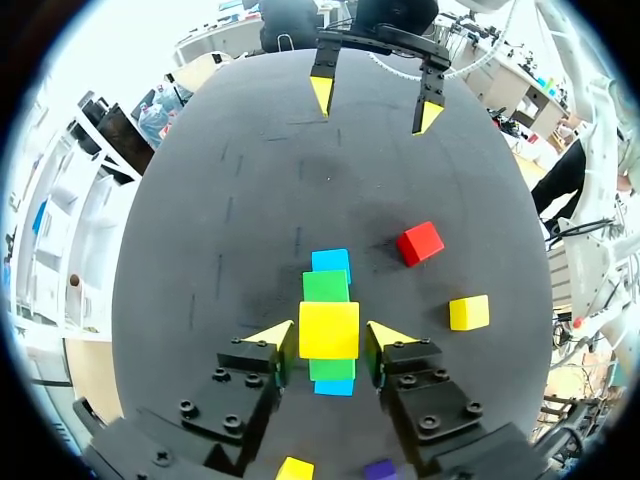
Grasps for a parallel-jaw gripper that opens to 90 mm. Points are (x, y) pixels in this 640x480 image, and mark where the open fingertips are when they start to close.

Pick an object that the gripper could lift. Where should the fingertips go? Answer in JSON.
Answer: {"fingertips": [[395, 217], [432, 279]]}

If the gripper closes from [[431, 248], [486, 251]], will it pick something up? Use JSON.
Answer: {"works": false, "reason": "misses"}

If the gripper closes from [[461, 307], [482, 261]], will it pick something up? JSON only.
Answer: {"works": false, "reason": "finger_hits_object"}

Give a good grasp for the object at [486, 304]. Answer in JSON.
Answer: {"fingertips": [[448, 337], [475, 288]]}

